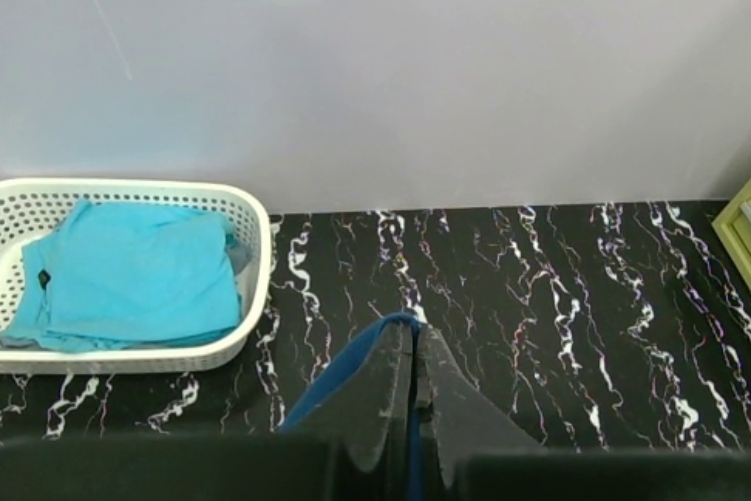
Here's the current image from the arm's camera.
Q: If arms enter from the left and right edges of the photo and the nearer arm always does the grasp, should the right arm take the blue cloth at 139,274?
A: no
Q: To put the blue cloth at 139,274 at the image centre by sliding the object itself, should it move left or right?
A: right
